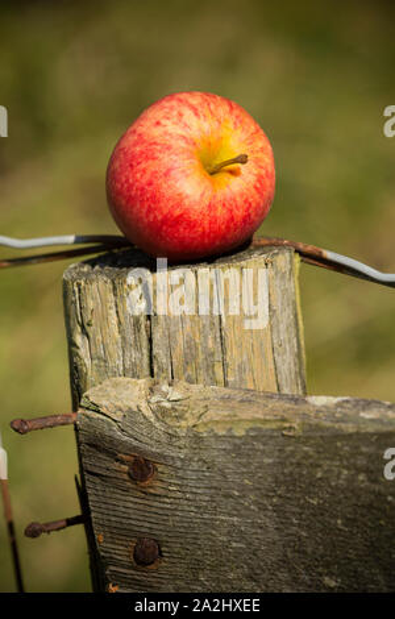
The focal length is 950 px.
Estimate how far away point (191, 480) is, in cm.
39.0
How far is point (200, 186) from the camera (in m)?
0.418
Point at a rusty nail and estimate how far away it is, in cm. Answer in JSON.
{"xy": [42, 423], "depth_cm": 40.5}
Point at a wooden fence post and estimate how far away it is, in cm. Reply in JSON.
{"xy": [187, 337], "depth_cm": 41.4}
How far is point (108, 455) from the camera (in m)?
0.398
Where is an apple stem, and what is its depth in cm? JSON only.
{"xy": [228, 163], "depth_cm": 42.3}
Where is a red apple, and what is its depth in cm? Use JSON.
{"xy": [191, 177], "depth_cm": 41.8}
